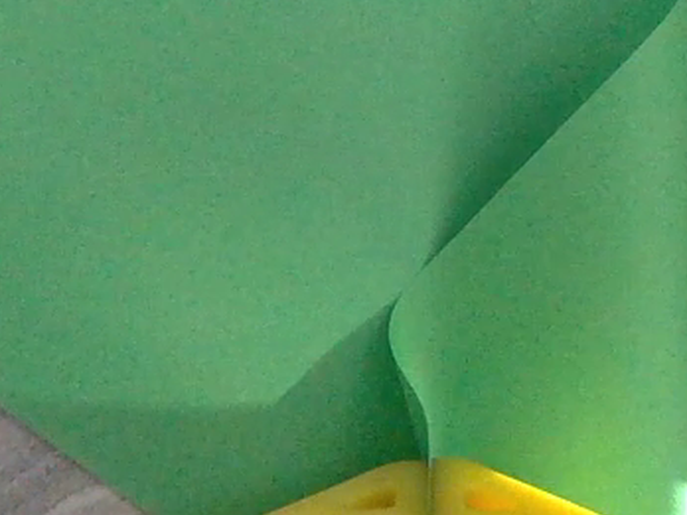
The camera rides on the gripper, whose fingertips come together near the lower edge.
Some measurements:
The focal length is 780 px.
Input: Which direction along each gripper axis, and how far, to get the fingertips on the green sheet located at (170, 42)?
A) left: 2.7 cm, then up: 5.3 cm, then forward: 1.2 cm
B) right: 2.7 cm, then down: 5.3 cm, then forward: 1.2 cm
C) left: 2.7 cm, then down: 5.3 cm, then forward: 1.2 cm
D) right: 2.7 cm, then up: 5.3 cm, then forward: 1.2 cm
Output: A
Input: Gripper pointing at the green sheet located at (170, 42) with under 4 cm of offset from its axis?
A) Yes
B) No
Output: B
